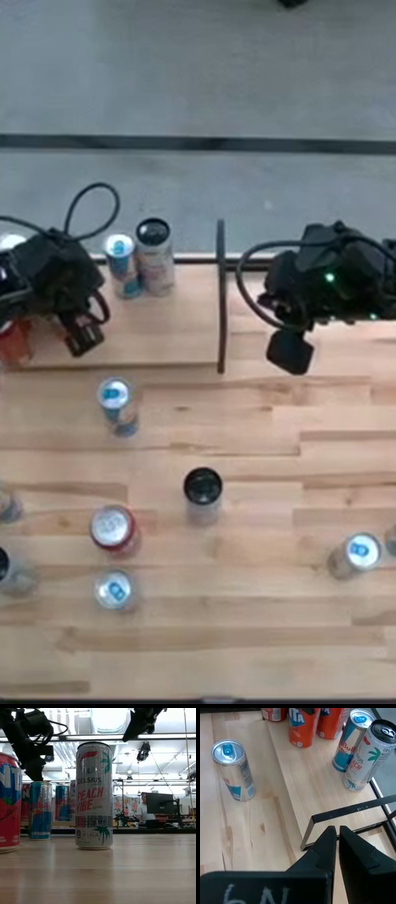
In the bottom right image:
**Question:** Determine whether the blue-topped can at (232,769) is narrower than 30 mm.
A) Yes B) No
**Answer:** B) No

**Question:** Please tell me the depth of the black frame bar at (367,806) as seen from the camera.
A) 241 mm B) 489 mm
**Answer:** A) 241 mm

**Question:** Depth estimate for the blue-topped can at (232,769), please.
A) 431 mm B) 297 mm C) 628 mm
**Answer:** B) 297 mm

